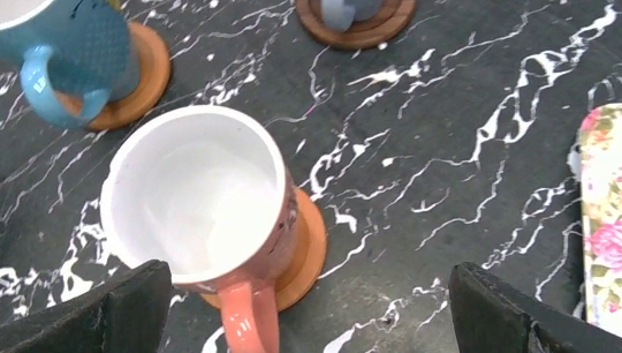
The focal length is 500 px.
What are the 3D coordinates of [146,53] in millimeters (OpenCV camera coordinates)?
(-120, -89, 377)

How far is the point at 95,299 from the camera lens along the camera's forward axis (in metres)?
0.11

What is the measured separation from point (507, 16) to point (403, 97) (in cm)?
9.8

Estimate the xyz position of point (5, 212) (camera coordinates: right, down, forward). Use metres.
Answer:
(-0.212, 0.026, 0.353)

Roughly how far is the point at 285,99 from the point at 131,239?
0.17 metres

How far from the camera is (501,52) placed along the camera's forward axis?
0.35m

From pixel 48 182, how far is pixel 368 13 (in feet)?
0.83

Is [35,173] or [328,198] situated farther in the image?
[35,173]

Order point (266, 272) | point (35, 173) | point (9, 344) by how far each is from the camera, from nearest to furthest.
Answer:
point (9, 344) < point (266, 272) < point (35, 173)

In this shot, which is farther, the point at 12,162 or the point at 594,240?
the point at 12,162

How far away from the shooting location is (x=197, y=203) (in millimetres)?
241

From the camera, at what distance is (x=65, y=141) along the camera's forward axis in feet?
1.21

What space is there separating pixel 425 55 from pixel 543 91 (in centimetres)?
8.3

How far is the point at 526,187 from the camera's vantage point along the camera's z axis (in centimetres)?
30.7

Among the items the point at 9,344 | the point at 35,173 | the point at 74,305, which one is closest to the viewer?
the point at 9,344

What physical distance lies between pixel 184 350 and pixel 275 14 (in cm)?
24.7

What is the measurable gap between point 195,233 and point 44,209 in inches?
6.75

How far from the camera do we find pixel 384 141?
1.093 feet

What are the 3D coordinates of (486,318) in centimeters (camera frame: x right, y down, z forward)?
(4.0, 3.3, 11.1)

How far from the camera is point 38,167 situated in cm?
36.2

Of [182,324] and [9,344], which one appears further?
[182,324]

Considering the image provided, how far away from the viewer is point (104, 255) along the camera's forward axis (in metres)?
0.33

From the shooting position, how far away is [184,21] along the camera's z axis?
0.40 m
